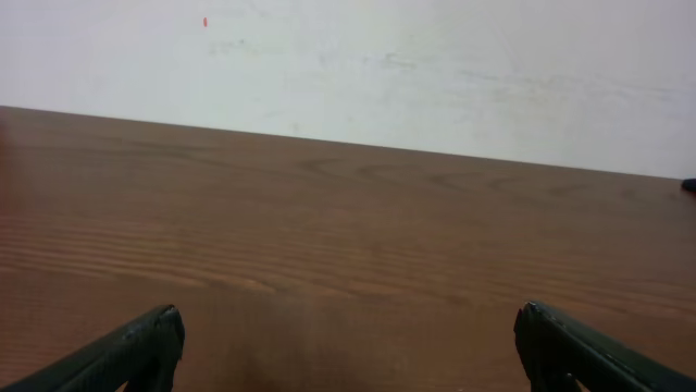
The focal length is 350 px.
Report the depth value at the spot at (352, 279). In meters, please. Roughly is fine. 0.34 metres
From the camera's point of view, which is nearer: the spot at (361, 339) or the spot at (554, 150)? the spot at (361, 339)
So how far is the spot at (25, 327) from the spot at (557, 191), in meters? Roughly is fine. 0.65 metres
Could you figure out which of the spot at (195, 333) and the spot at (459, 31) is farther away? the spot at (459, 31)
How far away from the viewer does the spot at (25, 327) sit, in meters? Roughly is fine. 0.25 metres
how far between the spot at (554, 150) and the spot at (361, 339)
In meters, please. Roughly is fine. 0.53 metres
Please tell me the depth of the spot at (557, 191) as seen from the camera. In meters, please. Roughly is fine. 0.55 metres
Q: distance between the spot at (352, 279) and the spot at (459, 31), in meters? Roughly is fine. 0.40 metres
